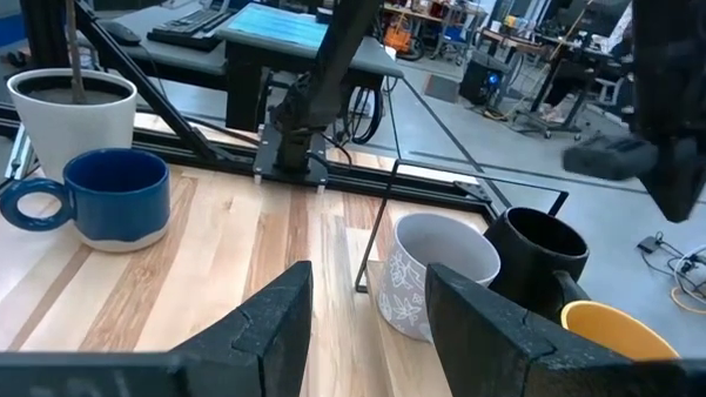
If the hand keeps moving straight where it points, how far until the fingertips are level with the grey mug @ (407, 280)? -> Estimated 20.3cm.
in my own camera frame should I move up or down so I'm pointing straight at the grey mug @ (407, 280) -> Move down in the image.
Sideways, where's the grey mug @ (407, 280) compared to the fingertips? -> From here, 5.3cm right.
